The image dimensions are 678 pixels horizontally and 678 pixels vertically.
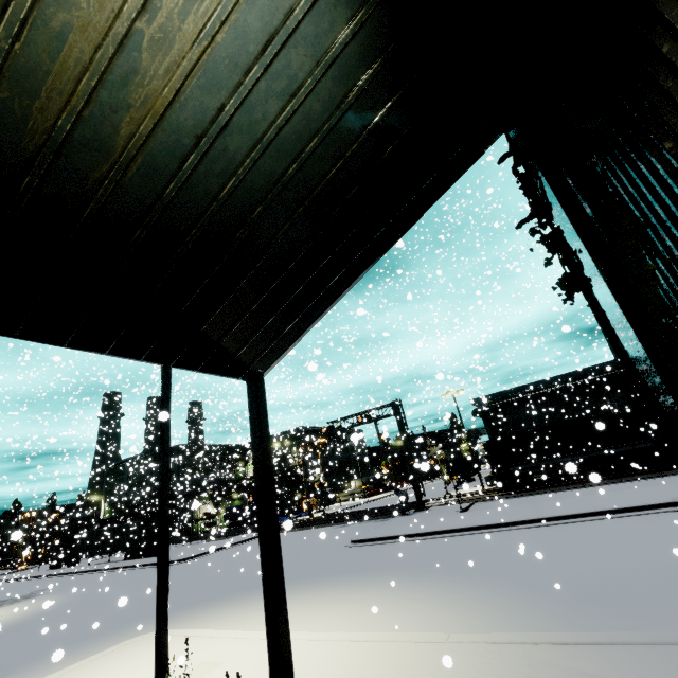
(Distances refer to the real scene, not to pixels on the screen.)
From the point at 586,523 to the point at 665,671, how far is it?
37.8 feet

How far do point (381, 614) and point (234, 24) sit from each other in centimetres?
1173

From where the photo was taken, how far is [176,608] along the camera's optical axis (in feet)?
44.5

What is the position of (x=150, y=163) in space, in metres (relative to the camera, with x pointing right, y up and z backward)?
(-1.87, 1.75, -3.38)

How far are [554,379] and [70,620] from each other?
4935 cm

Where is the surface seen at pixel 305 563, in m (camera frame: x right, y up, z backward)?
(-1.70, -11.42, -17.28)

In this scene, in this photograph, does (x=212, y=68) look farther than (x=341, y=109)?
No

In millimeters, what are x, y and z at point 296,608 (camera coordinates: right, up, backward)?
(-1353, -8500, -10688)

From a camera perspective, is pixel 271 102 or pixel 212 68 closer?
pixel 212 68

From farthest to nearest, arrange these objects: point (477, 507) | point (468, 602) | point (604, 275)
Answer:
point (477, 507) > point (468, 602) > point (604, 275)

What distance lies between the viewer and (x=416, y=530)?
18.6 meters

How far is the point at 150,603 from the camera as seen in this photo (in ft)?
50.3

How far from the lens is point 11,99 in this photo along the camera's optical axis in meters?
2.62

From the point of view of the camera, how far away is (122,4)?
2.56 metres

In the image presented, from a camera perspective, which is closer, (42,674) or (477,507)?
(42,674)

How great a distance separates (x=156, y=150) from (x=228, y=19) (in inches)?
51.1

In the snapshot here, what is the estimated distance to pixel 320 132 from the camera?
157 inches

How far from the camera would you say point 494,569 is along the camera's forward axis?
418 inches

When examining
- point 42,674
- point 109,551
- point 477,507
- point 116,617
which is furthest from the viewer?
point 109,551

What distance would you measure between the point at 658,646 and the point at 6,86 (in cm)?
993

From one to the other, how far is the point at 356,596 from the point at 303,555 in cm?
1016

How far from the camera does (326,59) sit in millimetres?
3488

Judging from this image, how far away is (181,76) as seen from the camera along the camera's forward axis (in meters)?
3.02
